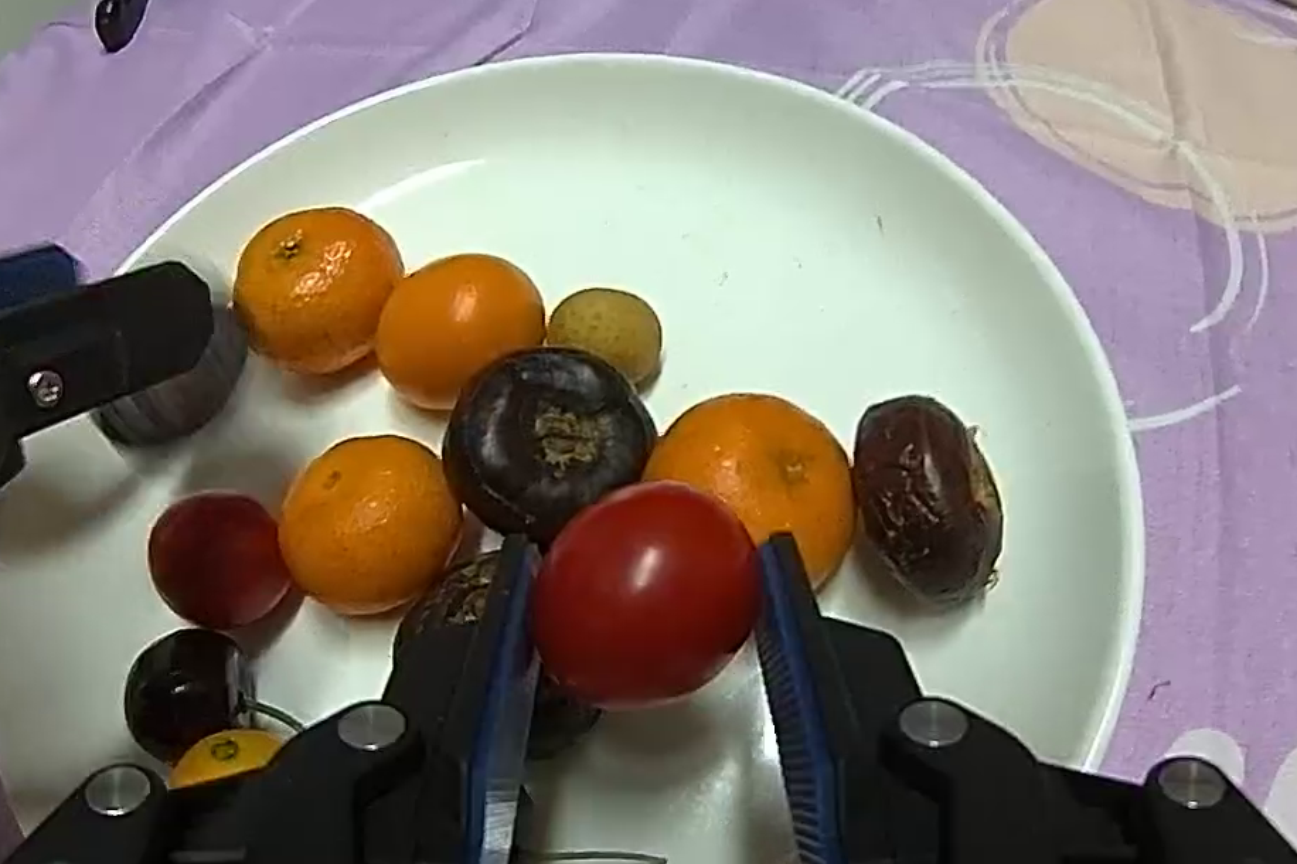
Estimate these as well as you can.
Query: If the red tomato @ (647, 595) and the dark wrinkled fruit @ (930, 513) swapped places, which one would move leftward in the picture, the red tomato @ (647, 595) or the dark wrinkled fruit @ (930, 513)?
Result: The dark wrinkled fruit.
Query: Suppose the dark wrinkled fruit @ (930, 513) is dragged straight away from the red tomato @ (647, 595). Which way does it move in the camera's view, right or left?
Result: Right.
